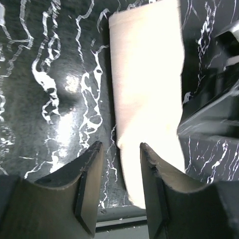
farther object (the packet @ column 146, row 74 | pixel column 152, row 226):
packet @ column 146, row 74
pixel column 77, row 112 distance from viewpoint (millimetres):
244
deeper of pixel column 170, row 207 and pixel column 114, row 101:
pixel column 114, row 101
